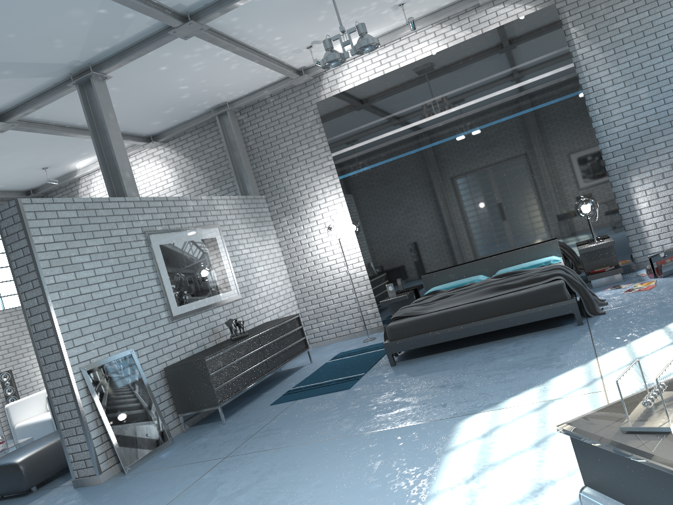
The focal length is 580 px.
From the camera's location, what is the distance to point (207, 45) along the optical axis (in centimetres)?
669

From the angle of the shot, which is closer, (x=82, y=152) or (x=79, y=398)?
(x=79, y=398)

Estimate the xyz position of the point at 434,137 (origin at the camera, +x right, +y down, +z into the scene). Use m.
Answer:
(1.34, -1.57, 7.96)

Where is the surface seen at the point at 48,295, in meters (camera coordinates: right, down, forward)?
(-2.43, 0.36, 4.93)

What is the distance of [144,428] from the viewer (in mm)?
5337

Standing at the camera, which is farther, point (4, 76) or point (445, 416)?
point (4, 76)

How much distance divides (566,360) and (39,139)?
7311mm

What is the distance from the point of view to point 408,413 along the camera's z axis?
14.0 feet

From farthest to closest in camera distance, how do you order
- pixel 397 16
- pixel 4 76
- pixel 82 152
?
pixel 82 152, pixel 397 16, pixel 4 76

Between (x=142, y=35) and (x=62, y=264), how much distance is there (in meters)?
2.51

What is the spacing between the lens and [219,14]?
227 inches

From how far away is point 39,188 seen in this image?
10.4 meters

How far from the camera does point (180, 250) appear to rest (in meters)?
6.73

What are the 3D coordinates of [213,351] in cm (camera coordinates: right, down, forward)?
(-127, 102, 604)

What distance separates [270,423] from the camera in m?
5.21

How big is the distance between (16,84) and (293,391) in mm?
4409

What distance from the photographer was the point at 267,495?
3.49m

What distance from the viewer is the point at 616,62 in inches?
285

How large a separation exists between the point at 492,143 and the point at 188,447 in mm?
5271

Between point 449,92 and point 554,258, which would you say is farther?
point 449,92

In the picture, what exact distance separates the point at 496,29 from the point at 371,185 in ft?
8.53

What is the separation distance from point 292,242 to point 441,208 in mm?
2388

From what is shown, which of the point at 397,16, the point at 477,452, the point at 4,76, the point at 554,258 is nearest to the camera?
the point at 477,452
